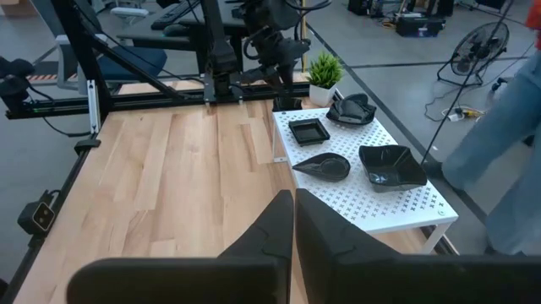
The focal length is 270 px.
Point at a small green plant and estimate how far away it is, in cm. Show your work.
Pixel: (325, 67)
Edge pixels: (320, 87), (331, 55)
Apparent size = sqrt((331 - 320)**2 + (87 - 55)**2) = 34 px
True size ~ 9.9 cm
Depth = focal length * true size / apparent size = 270 * 9.9 / 34 = 78.6 cm
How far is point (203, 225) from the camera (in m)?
0.54
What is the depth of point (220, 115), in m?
0.84
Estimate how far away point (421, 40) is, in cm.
389.4
